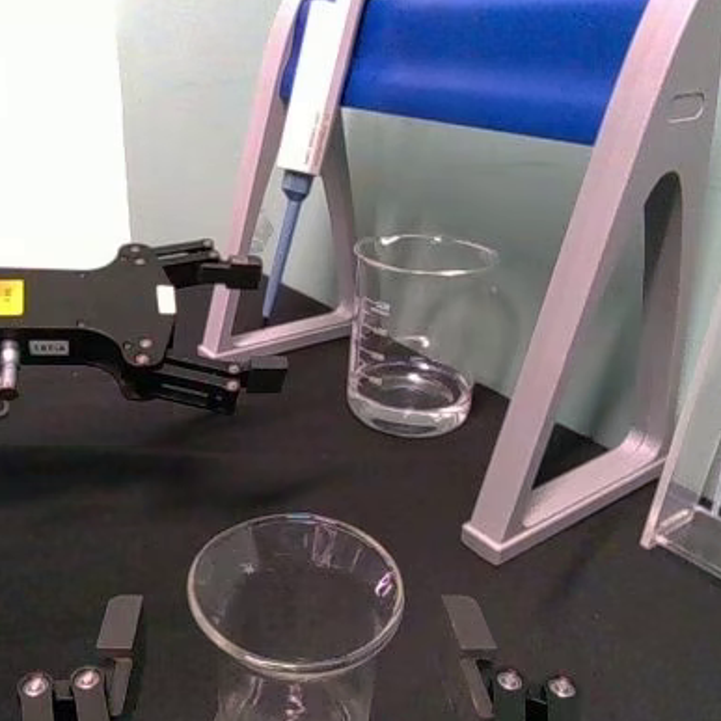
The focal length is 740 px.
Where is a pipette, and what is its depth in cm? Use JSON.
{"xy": [330, 27], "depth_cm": 44.4}
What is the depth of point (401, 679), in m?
0.310
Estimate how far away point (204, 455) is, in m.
0.465
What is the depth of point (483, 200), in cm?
53.3
